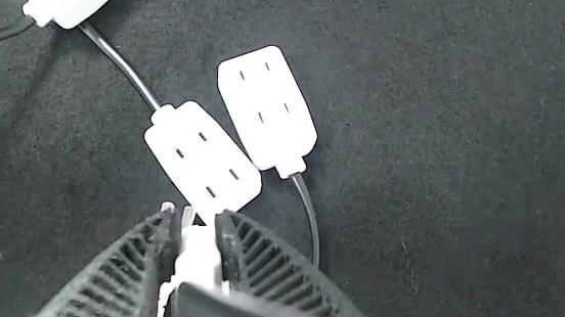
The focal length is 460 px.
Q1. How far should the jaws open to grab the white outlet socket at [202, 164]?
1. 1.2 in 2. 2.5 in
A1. 1.

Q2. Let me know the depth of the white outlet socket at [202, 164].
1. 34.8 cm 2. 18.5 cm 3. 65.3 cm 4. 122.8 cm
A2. 2.

